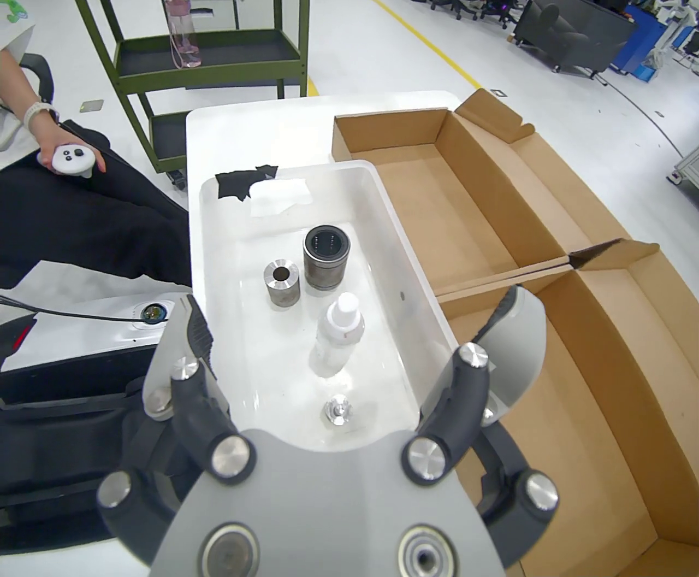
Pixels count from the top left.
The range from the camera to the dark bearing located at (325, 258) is 271mm.
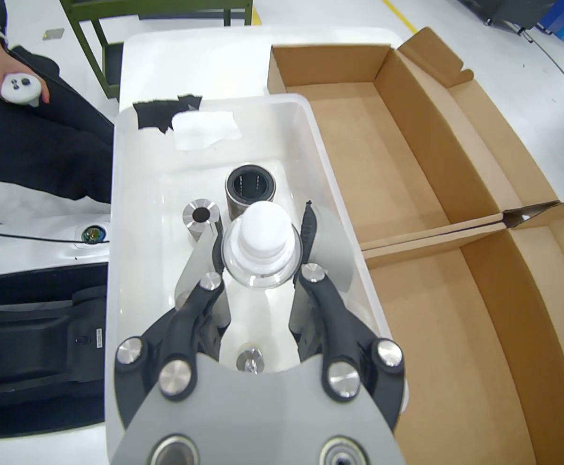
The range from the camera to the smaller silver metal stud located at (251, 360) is 192mm.
